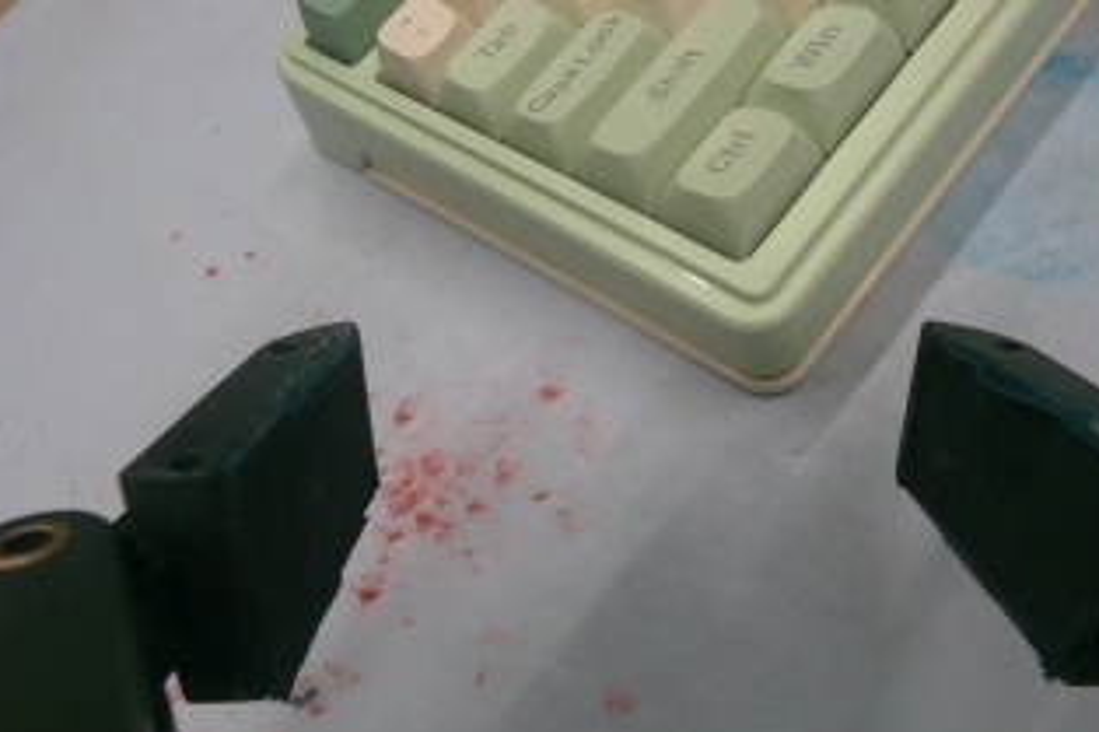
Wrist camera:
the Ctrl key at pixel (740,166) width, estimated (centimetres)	2.2
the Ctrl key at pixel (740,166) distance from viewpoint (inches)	4.6
